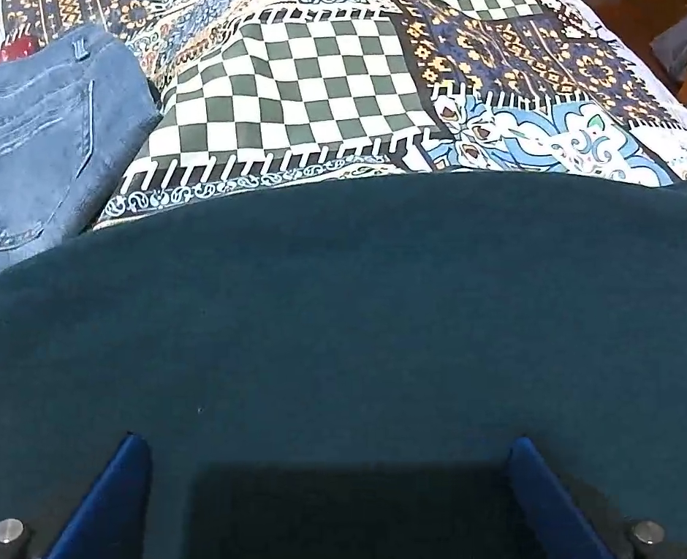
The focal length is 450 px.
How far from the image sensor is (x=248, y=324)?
0.141 meters

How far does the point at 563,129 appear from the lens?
295 mm

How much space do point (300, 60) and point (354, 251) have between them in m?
0.158

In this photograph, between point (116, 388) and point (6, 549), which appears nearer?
point (6, 549)

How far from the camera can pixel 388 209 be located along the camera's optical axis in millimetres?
158

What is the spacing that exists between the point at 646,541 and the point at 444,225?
0.390 feet

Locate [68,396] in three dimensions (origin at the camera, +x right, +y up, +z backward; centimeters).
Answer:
(-9.4, -3.9, -12.9)

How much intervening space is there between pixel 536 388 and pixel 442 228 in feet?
0.208

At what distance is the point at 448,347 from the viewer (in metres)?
0.130

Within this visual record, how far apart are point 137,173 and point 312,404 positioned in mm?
143

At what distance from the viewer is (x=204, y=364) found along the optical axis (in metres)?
0.134

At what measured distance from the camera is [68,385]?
131 millimetres

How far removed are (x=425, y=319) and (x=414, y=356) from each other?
13 mm

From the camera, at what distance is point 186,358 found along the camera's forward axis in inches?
5.31

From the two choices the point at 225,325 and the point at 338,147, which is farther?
the point at 338,147

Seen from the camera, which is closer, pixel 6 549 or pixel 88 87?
pixel 6 549

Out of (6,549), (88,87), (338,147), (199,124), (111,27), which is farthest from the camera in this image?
(111,27)

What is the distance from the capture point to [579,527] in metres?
0.070

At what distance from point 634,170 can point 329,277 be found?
26.3cm

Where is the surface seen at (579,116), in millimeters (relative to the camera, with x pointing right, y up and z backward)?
(184, 129, -300)

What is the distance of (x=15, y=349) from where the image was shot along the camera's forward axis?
139 millimetres

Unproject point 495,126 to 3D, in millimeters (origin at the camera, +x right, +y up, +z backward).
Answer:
(100, 101, -271)

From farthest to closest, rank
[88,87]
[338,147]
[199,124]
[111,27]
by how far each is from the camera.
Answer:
1. [111,27]
2. [88,87]
3. [338,147]
4. [199,124]
